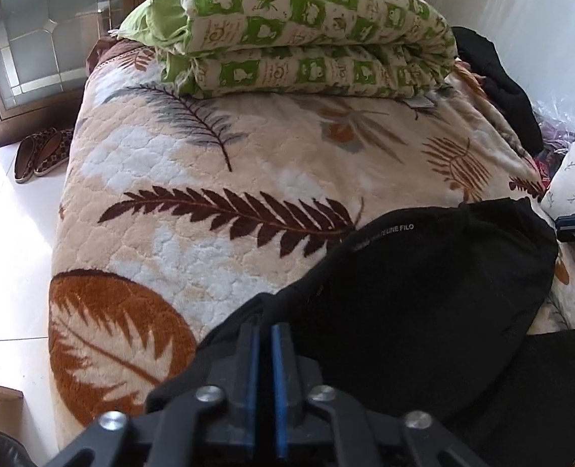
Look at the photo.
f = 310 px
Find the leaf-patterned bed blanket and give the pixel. [178, 168]
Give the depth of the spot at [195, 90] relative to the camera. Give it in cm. 32.2
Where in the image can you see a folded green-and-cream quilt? [309, 37]
